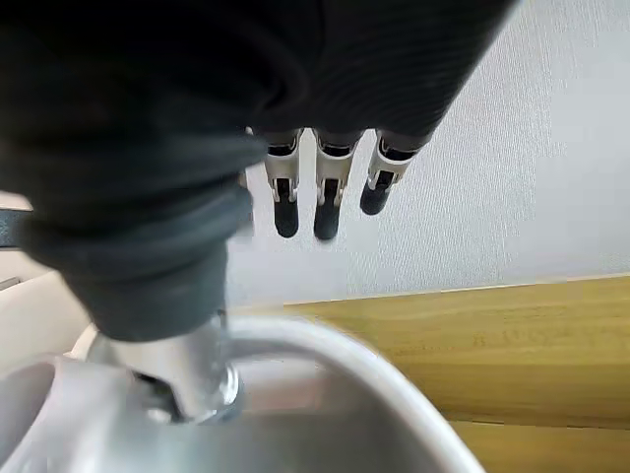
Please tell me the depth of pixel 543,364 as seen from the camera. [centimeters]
It's roughly 15.4 centimetres from the lens.
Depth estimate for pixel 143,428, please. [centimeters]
Around 12.6 centimetres.
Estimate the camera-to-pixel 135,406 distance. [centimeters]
12.8 centimetres or so.
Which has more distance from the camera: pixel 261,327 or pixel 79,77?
The more distant is pixel 261,327.
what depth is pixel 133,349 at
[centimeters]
6.6 centimetres from the camera.
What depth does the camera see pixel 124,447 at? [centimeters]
12.6 centimetres or so.
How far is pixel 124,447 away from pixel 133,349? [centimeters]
I get 9.6 centimetres.
